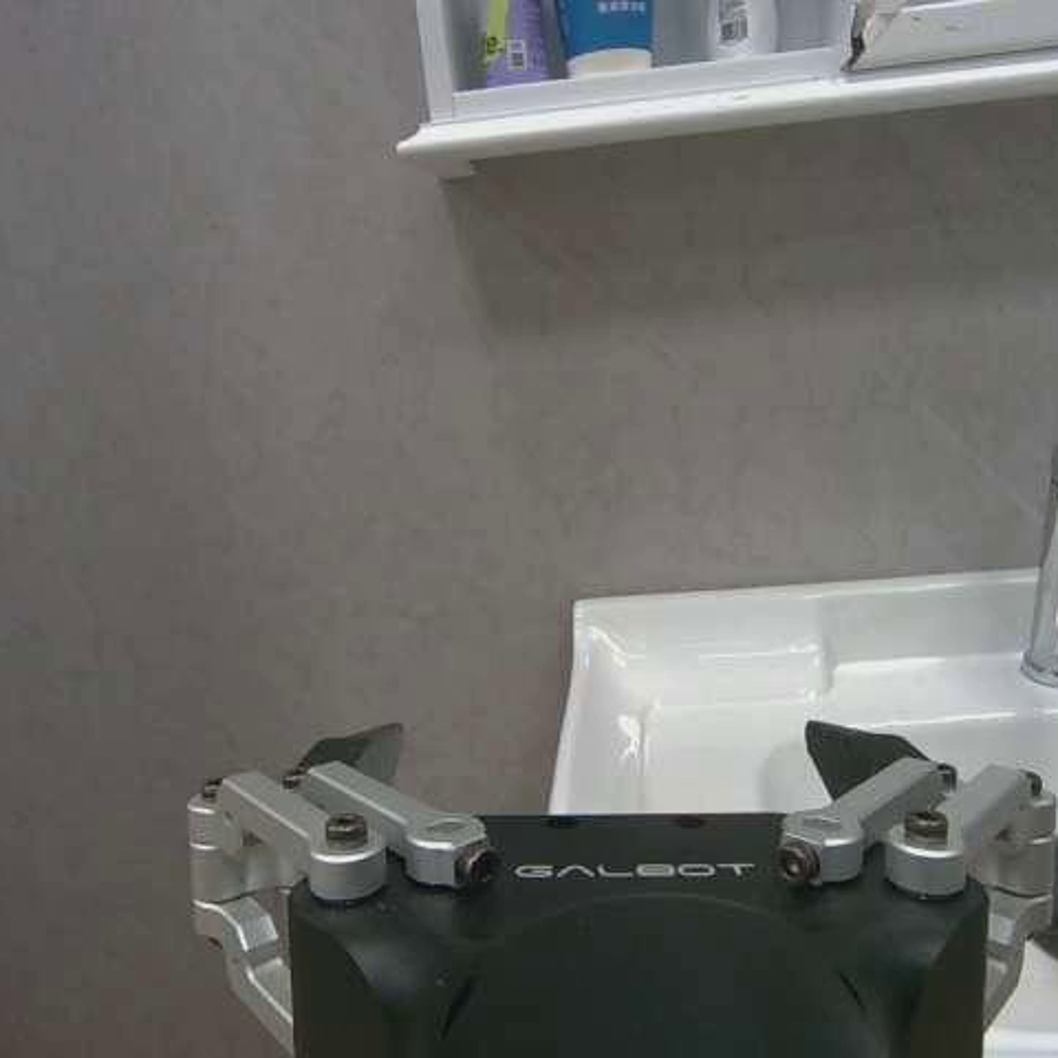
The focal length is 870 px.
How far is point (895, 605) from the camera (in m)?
0.748
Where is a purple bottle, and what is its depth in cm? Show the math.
Pixel: (516, 45)
Edge pixels: (483, 44), (545, 44)
Apparent span = 545 - 483 = 62 px
Real span ≈ 4.3 cm
Distance = focal length × real span / apparent span = 870 × 4.3 / 62 = 60.3 cm
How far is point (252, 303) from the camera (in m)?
0.742
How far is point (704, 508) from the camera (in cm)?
76.3
